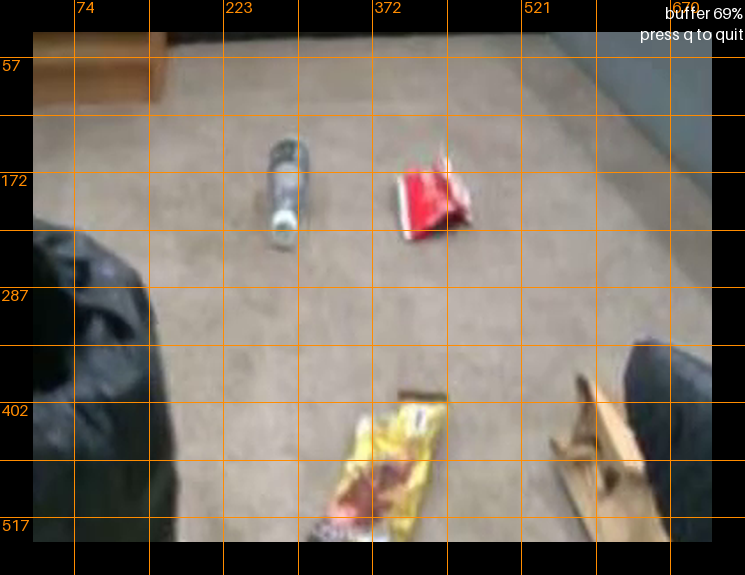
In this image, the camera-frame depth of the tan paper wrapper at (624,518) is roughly seventy-one centimetres.
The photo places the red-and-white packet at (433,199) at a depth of one hundred nineteen centimetres.
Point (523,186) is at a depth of one hundred thirty-one centimetres.
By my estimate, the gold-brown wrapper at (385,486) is seventy-five centimetres from the camera.
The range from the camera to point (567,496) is seventy-eight centimetres.
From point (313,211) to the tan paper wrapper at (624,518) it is sixty-one centimetres.
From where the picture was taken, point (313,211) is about one hundred twenty-one centimetres away.
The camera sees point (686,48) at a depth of one hundred thirty-four centimetres.
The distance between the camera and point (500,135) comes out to one hundred forty-seven centimetres.
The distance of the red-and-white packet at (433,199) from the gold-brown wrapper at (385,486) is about forty-nine centimetres.
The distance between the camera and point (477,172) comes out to one hundred thirty-five centimetres.
